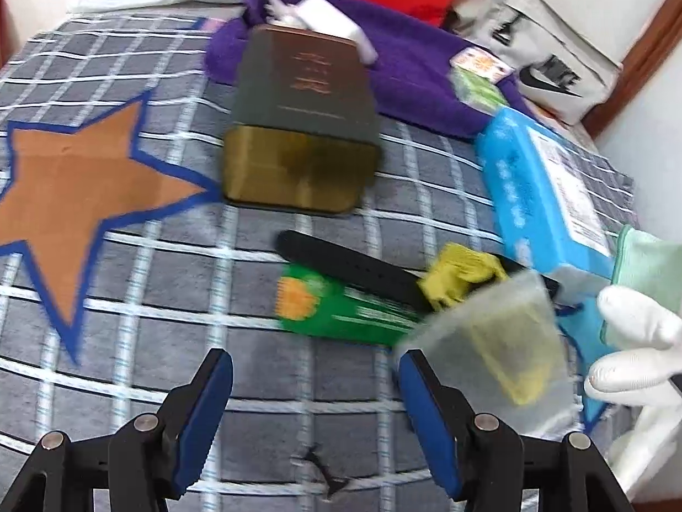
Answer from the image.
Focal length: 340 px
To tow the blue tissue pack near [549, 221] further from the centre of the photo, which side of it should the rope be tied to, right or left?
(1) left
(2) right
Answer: 2
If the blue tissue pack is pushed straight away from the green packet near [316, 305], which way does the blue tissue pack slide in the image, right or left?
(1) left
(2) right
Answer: 2
